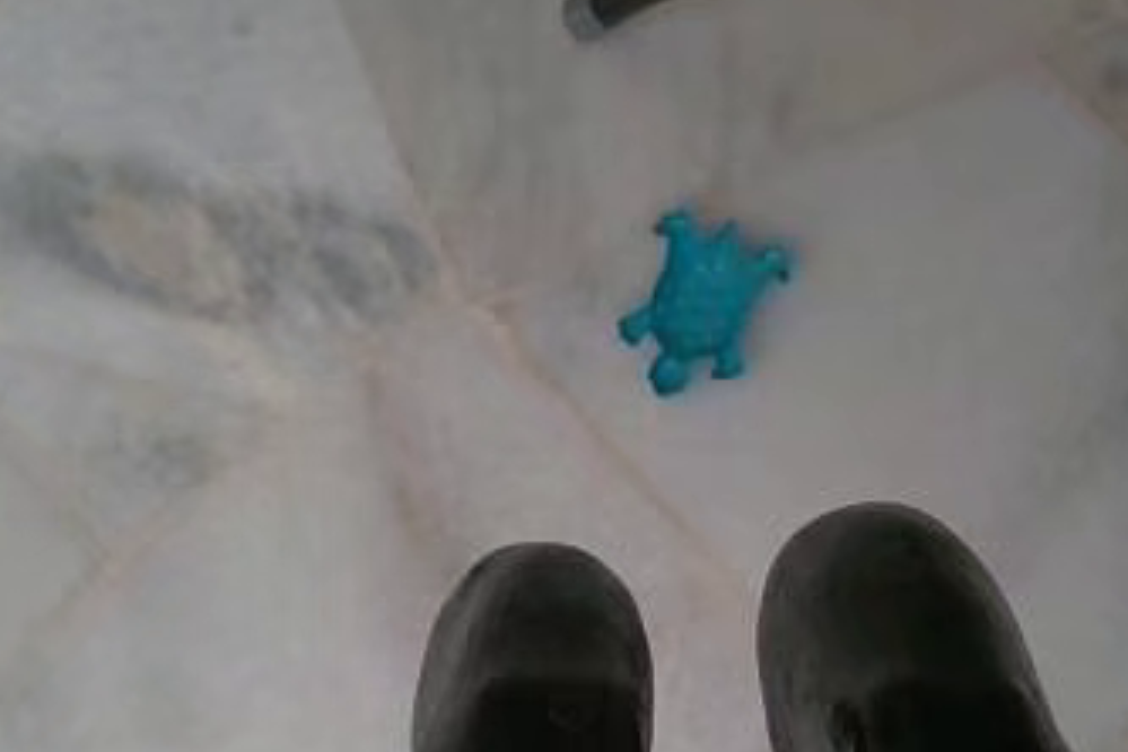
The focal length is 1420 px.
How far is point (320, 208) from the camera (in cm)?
78.3
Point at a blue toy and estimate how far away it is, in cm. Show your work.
Pixel: (706, 296)
Edges: (674, 392), (731, 226)
Size in the image = sqrt((731 - 674)^2 + (392 - 226)^2) = 176 px
Physical size ≈ 8.9 cm
Distance = focal length * physical size / size in the image = 1420 * 8.9 / 176 = 71.8 cm
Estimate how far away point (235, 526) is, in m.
0.78
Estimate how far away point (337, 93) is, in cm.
78.8
